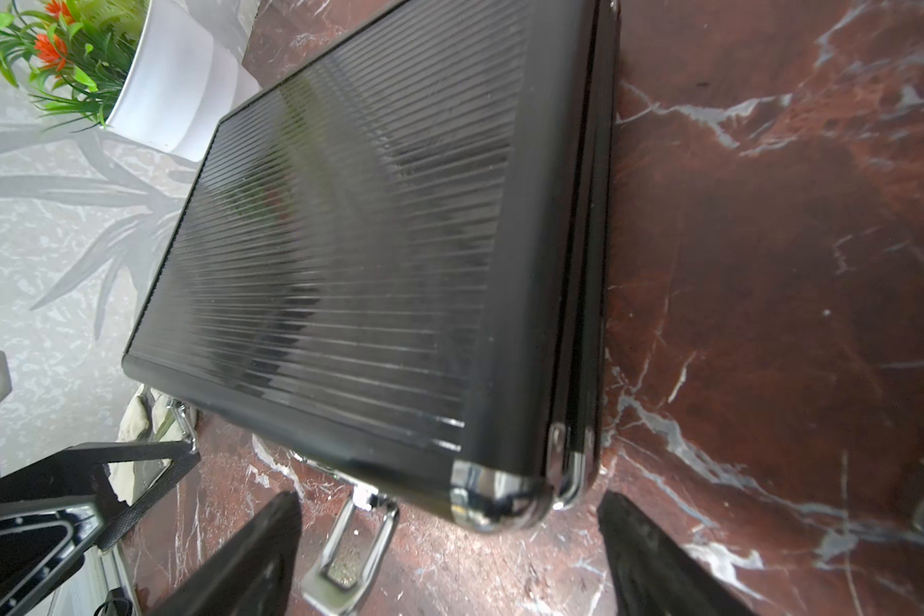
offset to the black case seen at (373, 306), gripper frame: 3 cm to the left, then 3 cm up, then 5 cm forward
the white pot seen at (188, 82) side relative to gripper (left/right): Left
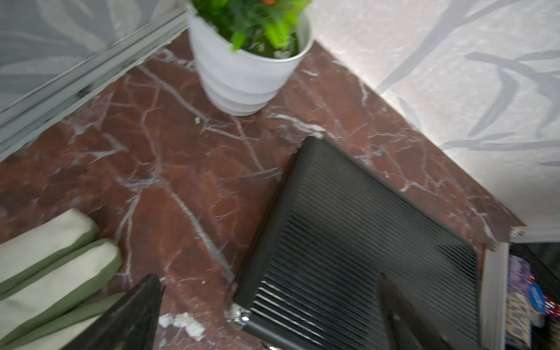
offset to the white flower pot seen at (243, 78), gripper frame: 3 cm to the left, then 8 cm up, then 15 cm forward
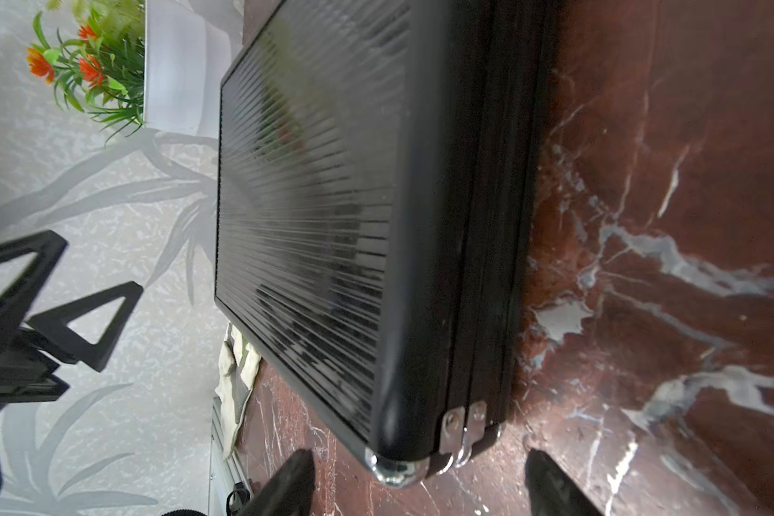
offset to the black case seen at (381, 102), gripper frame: 1 cm to the left, then 9 cm up, then 6 cm forward
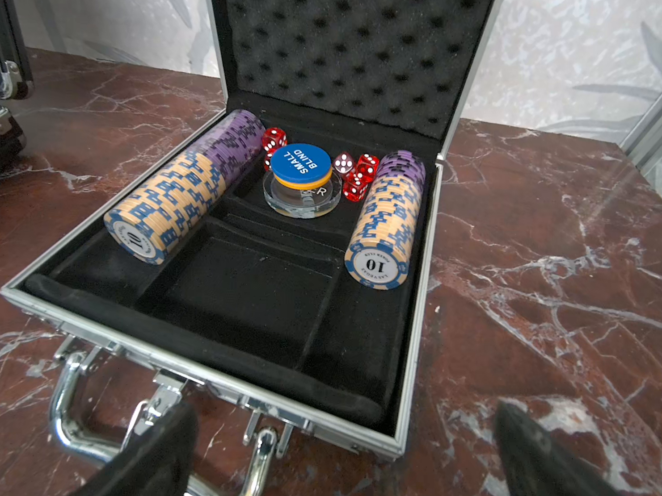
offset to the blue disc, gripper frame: 4 cm to the left, then 3 cm up, then 18 cm forward
